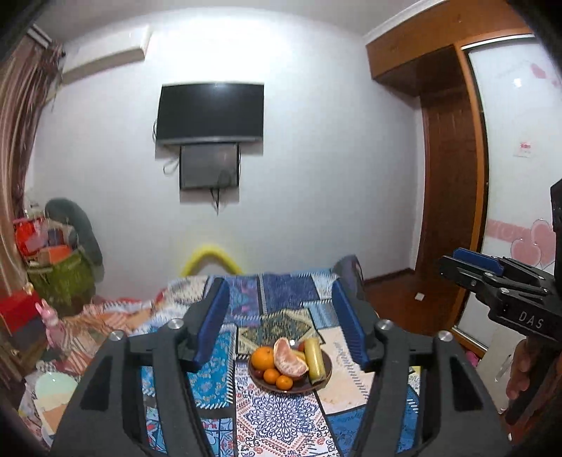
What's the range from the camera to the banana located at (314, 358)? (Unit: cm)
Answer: 40cm
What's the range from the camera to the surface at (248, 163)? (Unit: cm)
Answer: 143cm
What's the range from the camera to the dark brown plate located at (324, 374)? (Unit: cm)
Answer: 36cm
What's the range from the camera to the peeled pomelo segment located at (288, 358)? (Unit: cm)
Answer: 39cm
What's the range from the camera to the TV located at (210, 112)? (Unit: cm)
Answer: 122cm
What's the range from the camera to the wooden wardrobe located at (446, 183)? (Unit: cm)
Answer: 162cm
